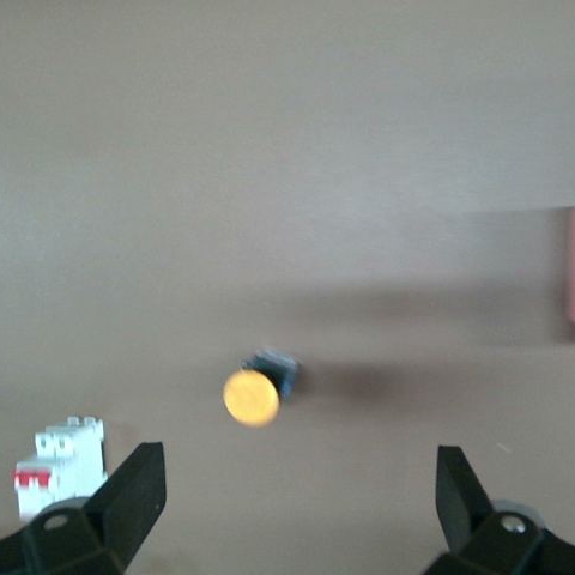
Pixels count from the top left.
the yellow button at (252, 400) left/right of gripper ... left
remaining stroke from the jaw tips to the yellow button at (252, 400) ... 16 centimeters
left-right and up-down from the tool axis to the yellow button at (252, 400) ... left by 5 centimeters, then down by 4 centimeters
